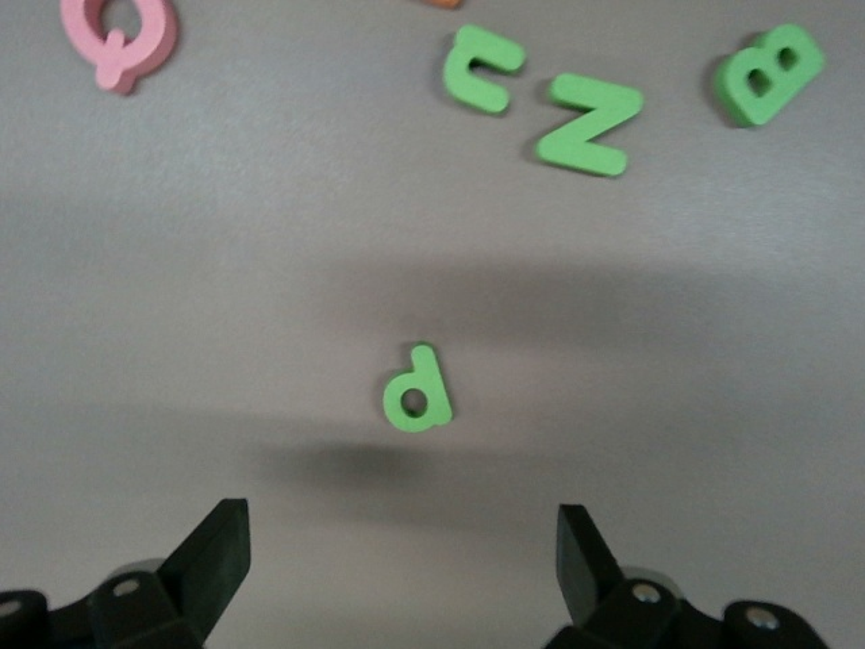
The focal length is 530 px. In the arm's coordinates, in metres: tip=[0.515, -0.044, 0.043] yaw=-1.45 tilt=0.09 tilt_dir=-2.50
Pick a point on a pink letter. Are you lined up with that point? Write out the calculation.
Pink letter: pixel (122, 61)
Where the gripper would land: (406, 466)
Offset right in the picture ~ -0.090 m
Offset up in the picture ~ 0.149 m
Picture right, in the arm's axes = (cos(yaw), sin(yaw)) = (cos(-1.45), sin(-1.45)) = (0.121, -0.993)
Picture up, in the arm's axes = (-sin(yaw), cos(yaw)) = (0.993, 0.121)
Move = offset right * picture right + offset up * picture up = -0.090 * (0.121, -0.993) + 0.149 * (0.993, 0.121) = (0.137, 0.107) m
Target = tip + move = (0.515, -0.044) + (0.137, 0.107) = (0.652, 0.063) m
Distance to move = sqrt(0.137**2 + 0.107**2) = 0.174 m
Lined up (within 0.02 m)? 0.174 >= 0.02, so no
